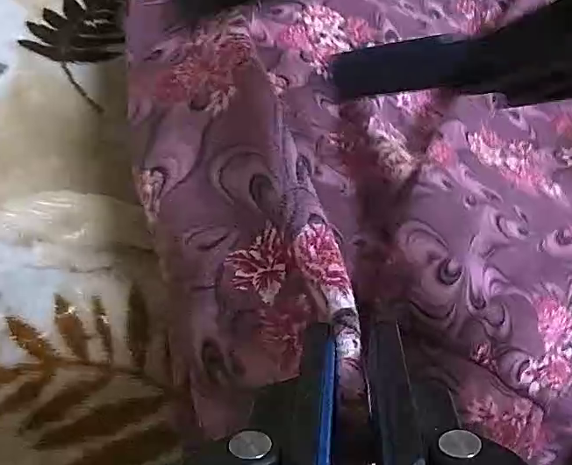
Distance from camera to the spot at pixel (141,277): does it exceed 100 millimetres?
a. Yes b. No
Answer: a. Yes
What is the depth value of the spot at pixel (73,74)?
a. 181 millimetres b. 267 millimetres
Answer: b. 267 millimetres
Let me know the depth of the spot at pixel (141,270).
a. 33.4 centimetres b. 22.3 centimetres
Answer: b. 22.3 centimetres
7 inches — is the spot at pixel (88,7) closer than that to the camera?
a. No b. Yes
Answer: a. No
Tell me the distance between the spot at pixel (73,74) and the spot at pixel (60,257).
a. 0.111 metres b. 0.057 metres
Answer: a. 0.111 metres
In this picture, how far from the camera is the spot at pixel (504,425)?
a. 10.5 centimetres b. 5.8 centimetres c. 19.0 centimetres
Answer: c. 19.0 centimetres
